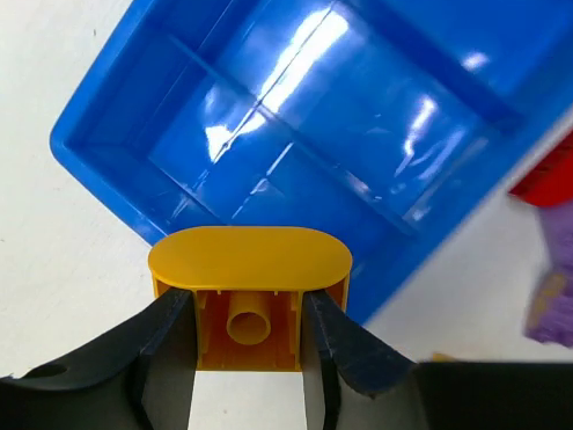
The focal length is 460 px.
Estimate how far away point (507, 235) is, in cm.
29.6
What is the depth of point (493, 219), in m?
0.296
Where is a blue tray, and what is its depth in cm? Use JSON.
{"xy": [351, 96], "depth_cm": 29.3}
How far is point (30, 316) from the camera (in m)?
0.374
